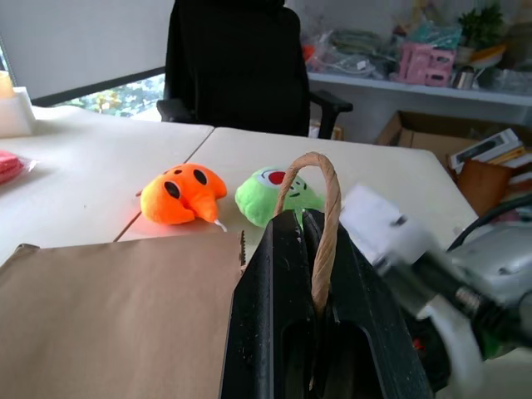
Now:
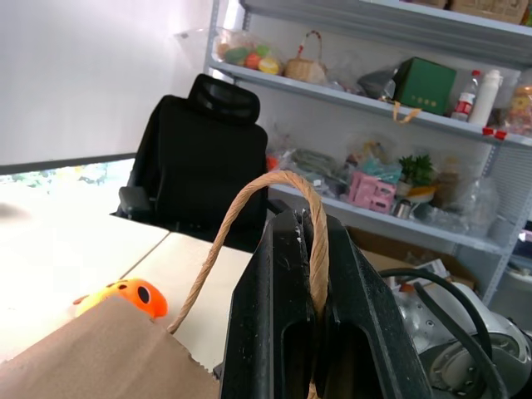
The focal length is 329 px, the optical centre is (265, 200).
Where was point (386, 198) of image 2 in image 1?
[444, 68]
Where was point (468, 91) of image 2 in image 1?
out of view
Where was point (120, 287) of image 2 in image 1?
[175, 172]
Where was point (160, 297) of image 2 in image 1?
[217, 178]
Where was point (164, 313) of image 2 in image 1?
[224, 194]
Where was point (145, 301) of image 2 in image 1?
[203, 182]
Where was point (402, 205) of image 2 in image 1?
[464, 74]
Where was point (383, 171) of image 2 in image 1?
[439, 35]
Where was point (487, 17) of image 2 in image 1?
out of view
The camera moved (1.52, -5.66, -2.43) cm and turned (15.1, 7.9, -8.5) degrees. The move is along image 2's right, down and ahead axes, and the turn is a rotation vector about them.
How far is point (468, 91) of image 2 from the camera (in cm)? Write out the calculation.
In image 1: out of view, so can't triangulate
Depth ~ 128.5 cm
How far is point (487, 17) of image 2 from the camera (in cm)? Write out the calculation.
In image 1: out of view, so can't triangulate
Depth ~ 117.7 cm
